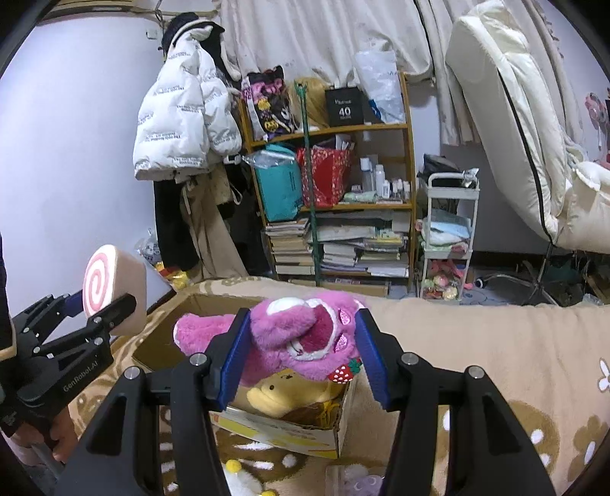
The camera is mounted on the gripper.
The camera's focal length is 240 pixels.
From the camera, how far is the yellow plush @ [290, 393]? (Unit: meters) 0.230 m
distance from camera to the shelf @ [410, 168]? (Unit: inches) 31.2 in
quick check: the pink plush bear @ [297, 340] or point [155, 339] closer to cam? the pink plush bear @ [297, 340]
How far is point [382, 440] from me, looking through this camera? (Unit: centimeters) 19.4 cm
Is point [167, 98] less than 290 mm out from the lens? nope
